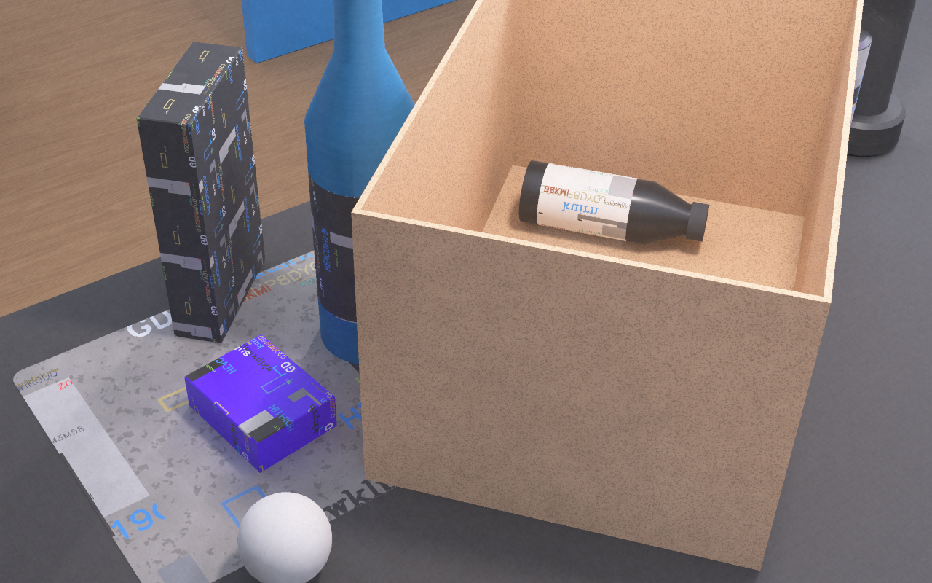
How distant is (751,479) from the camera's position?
2.474ft

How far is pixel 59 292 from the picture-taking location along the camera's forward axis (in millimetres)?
1964

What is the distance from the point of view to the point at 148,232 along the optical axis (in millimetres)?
2080

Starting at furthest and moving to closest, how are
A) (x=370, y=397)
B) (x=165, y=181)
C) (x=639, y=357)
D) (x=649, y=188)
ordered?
(x=649, y=188), (x=165, y=181), (x=370, y=397), (x=639, y=357)

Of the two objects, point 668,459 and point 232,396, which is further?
point 232,396

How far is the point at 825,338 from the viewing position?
0.97m

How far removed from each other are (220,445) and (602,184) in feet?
1.20

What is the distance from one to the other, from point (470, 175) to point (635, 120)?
174mm

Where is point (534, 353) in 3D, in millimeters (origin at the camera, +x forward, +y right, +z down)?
(739, 39, 36)

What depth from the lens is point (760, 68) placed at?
100.3 cm

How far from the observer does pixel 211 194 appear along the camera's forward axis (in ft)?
2.90

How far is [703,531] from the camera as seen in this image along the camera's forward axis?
79.4 centimetres

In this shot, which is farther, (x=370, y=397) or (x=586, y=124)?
(x=586, y=124)

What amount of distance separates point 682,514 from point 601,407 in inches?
3.75

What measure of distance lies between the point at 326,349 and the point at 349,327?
0.138 ft

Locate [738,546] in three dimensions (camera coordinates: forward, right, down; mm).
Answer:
(793, 168, 157)

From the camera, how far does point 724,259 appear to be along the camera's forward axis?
103.2 centimetres

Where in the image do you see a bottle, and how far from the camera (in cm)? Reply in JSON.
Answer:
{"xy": [607, 205], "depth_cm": 101.6}
